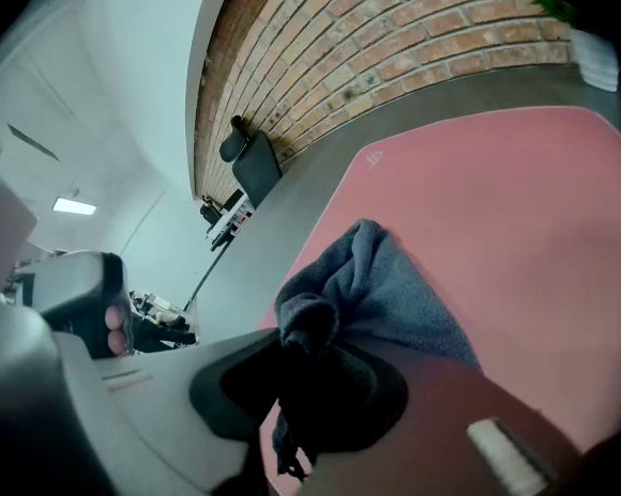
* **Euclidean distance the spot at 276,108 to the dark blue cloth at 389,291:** 85 cm
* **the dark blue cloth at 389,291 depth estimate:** 11 cm
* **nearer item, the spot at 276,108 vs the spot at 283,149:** the spot at 276,108
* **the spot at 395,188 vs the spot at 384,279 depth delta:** 5 cm
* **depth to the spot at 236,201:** 144 cm
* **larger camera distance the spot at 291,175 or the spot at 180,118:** the spot at 180,118
